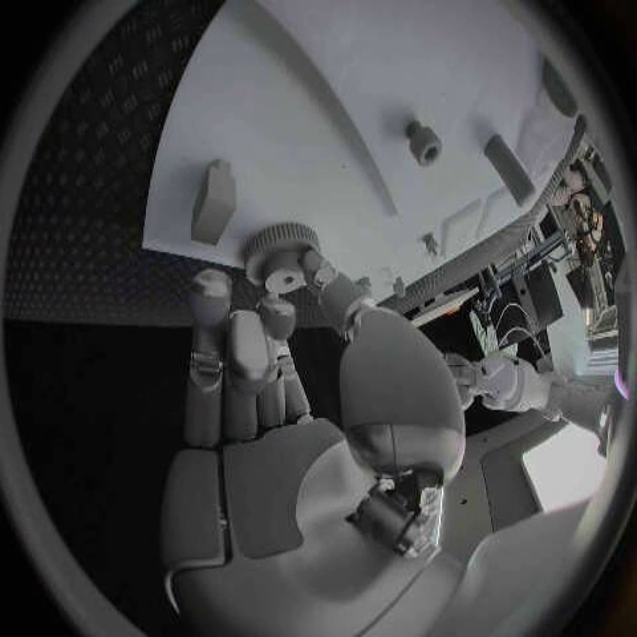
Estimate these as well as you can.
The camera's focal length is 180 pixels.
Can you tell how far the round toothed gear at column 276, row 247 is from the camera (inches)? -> about 4.3 in
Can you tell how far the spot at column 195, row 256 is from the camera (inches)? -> about 4.1 in
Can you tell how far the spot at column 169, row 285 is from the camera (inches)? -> about 4.7 in
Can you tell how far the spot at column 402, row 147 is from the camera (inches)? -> about 2.6 in
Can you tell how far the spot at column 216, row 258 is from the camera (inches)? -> about 4.5 in
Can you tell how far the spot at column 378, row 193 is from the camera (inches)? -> about 4.2 in
